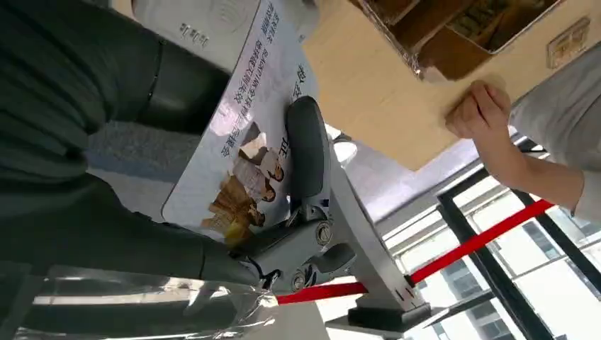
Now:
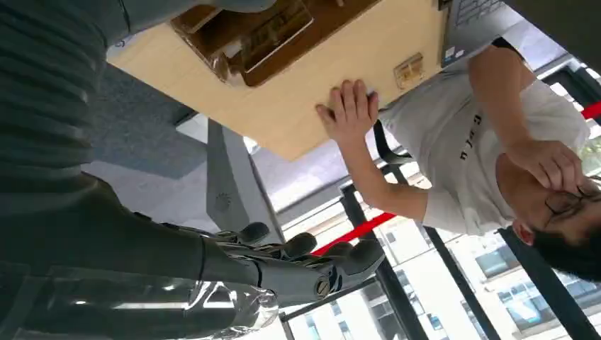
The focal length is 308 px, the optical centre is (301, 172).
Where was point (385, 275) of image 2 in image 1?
[505, 289]
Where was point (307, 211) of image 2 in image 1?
[401, 222]
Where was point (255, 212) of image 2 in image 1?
[358, 227]
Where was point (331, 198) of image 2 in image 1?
[426, 206]
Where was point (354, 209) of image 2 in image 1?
[453, 216]
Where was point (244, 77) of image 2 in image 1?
[443, 70]
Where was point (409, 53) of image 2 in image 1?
[573, 20]
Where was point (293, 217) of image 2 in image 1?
[385, 230]
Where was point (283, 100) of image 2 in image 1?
[416, 102]
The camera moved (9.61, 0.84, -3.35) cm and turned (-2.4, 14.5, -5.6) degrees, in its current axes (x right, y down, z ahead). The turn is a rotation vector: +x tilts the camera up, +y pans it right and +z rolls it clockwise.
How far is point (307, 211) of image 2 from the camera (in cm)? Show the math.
Match in image 1: (401, 222)
Lens distortion: small
Without the rotation = (401, 222) rotated by (2.4, -14.5, 5.6) degrees = (315, 212)
Parallax in x = 315 - 307 = 8 px, too small to triangulate
Depth by eye: about 379.9 cm
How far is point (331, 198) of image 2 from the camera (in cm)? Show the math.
Match in image 1: (426, 206)
Lens distortion: small
Without the rotation = (426, 206) rotated by (2.4, -14.5, 5.6) degrees = (339, 199)
Parallax in x = 339 - 331 = 8 px, too small to triangulate
Depth by eye: about 377.3 cm
